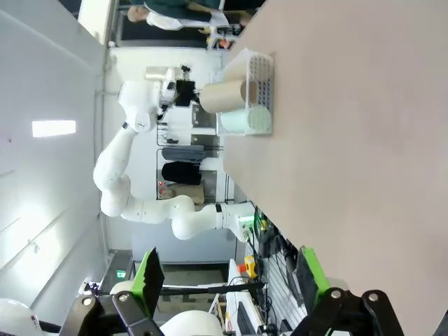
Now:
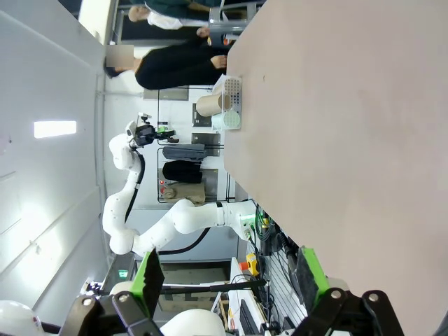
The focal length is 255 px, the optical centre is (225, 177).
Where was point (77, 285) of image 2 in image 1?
[75, 284]
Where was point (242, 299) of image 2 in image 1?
[240, 302]
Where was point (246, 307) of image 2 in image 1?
[244, 309]
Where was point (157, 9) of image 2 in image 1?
[157, 9]
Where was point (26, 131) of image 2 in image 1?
[25, 130]
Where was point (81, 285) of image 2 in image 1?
[79, 285]
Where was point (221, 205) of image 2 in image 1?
[220, 208]
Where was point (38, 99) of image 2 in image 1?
[38, 99]
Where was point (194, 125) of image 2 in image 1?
[194, 126]
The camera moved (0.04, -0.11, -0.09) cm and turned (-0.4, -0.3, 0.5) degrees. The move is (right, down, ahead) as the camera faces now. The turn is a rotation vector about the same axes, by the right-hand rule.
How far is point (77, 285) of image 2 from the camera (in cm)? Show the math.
Same point in image 1: (75, 284)
Lens distortion: too large to triangulate
Estimated depth ~ 266.3 cm
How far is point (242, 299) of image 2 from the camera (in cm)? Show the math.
Same point in image 1: (240, 302)
Lens distortion: too large to triangulate
Estimated depth ~ 114.8 cm
